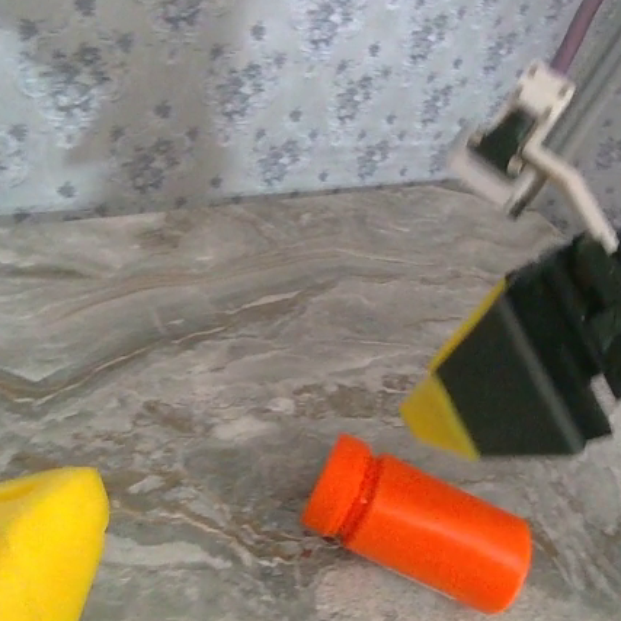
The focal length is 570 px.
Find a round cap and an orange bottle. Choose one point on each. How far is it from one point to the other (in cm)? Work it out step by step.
Round cap: at (335, 493), depth ≈ 27.7 cm
Orange bottle: at (396, 515), depth ≈ 27.9 cm
Difference in the image plane ≈ 3.2 cm
Depth difference = 27.9 − 27.7 = 0.2 cm
Distance = √(difference in the image plane² + depth difference²) = √(3.2² + 0.2²) = 3.2 cm
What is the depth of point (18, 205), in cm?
38.1
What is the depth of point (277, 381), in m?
0.37
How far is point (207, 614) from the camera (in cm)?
25.6
